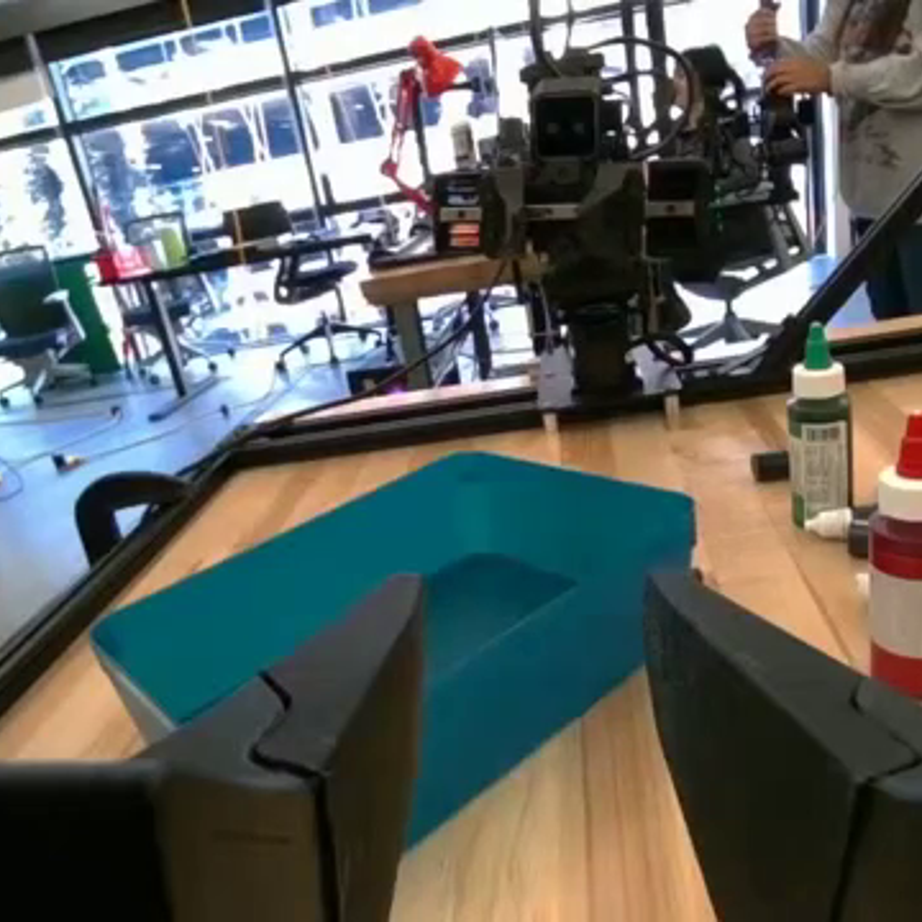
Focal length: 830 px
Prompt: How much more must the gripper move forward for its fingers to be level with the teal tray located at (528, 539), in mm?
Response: 355

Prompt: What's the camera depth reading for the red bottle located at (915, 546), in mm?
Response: 316

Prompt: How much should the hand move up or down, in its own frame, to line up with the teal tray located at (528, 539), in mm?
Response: down by 153

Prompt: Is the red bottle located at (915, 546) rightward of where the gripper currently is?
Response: Yes.

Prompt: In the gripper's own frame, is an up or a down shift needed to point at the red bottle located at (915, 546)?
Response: down

